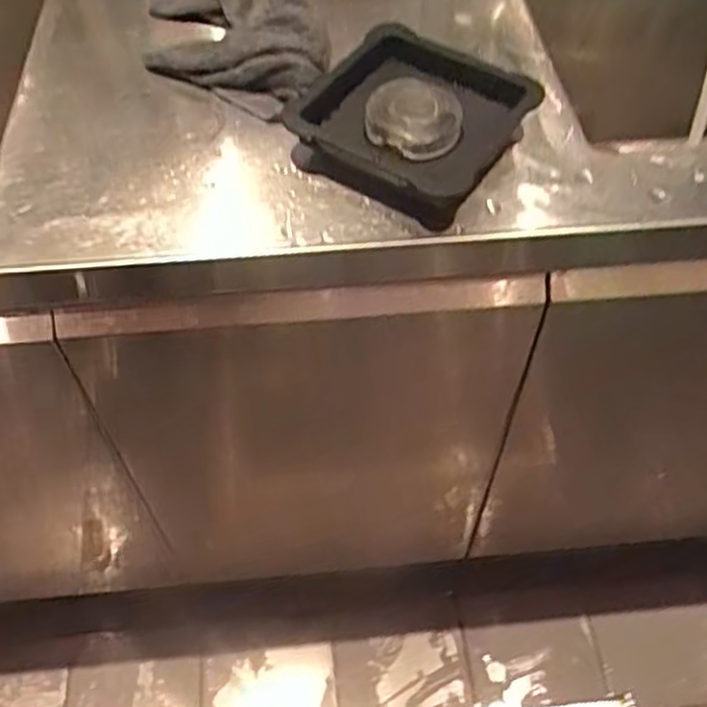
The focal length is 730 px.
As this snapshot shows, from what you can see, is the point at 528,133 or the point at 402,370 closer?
the point at 528,133

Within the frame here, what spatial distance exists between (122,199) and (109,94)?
5.75 inches

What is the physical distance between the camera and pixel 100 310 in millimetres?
588

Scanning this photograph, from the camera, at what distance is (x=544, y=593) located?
117.0 cm

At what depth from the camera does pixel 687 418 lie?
46.67 inches

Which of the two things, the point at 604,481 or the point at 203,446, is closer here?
the point at 203,446

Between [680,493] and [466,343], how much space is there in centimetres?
45.6

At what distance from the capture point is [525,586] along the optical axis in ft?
3.816

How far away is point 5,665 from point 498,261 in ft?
3.425

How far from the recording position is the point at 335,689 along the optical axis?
1074 millimetres

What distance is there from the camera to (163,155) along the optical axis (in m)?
0.587

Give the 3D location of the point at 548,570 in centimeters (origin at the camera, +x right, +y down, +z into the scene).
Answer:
(30.7, 34.0, 115.4)

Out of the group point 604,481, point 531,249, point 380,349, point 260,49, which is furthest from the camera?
point 604,481

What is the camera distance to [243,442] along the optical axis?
42.92 inches

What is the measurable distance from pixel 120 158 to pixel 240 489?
0.657 metres

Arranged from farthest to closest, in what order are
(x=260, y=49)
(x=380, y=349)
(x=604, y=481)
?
(x=604, y=481) → (x=380, y=349) → (x=260, y=49)

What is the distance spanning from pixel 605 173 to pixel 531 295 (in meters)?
0.112

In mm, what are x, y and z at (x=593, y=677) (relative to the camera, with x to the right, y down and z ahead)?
(354, 479, 1086)

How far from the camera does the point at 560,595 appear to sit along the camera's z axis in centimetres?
117.1

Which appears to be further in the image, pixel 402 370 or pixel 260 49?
pixel 402 370

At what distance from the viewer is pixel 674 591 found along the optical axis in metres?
1.169

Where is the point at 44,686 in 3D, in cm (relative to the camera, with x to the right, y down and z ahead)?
(-45.2, 48.7, 107.5)

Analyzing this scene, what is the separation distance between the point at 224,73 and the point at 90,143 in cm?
12.7
